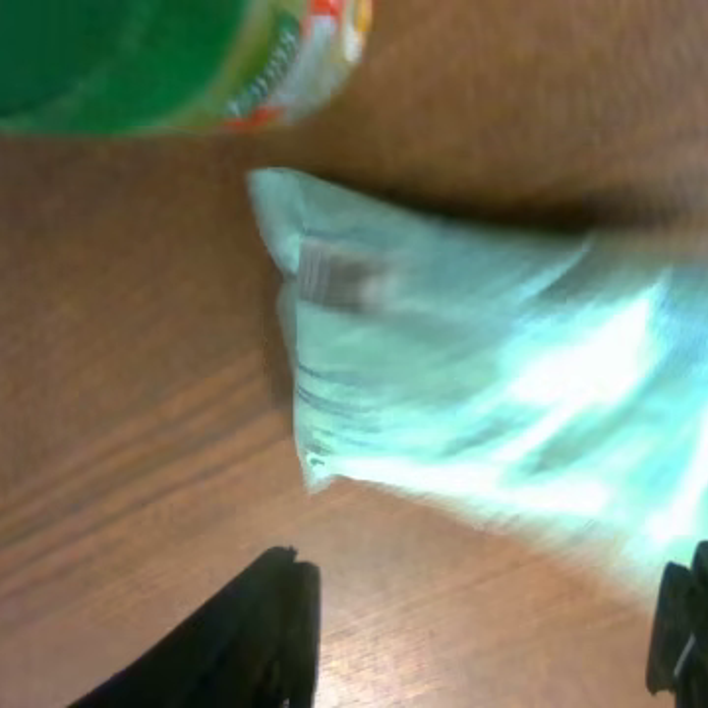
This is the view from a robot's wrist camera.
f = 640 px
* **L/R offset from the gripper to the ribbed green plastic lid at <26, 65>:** left by 2.3in
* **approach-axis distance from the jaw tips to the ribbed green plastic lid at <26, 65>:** 1.0in
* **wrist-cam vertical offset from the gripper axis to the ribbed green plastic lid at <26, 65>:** up by 2.8in
